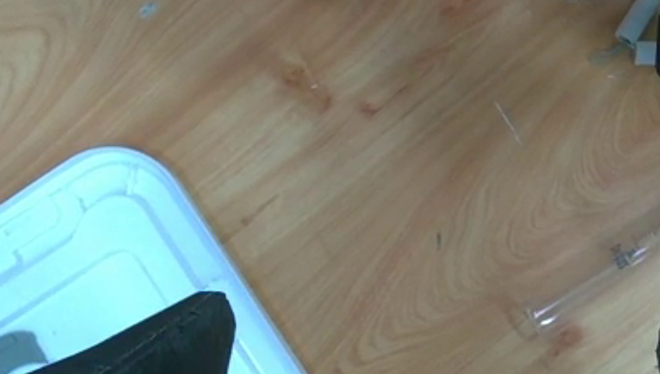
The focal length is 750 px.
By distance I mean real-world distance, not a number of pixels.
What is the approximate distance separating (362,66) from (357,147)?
0.124 ft

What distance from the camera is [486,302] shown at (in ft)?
1.112

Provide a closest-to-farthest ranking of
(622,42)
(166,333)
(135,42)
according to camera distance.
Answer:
(166,333) → (622,42) → (135,42)

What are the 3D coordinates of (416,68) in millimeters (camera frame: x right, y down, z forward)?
(41, -55, 349)

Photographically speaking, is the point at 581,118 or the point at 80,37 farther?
the point at 80,37

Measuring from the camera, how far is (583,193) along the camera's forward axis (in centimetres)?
33.7

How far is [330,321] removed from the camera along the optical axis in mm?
346

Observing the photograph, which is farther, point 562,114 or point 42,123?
point 42,123

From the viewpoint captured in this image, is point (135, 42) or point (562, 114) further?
point (135, 42)

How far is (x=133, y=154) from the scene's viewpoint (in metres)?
0.344

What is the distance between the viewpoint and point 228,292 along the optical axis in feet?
1.126

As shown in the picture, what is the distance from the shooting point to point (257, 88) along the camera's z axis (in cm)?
35.7

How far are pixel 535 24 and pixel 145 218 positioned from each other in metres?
0.199

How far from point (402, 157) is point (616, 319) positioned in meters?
0.126

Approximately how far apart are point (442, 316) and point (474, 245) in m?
0.036

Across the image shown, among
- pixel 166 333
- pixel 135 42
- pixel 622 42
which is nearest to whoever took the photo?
pixel 166 333

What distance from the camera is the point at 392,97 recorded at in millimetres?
350

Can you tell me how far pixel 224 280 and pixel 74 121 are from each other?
0.334ft

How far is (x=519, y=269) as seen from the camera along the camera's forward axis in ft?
1.110

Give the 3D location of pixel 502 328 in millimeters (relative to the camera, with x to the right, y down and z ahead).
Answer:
(81, 66, 337)

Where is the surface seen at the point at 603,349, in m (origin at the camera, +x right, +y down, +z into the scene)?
(0.128, 0.076, 0.331)

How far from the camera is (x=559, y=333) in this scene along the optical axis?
0.334 m

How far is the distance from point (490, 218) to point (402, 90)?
0.072m
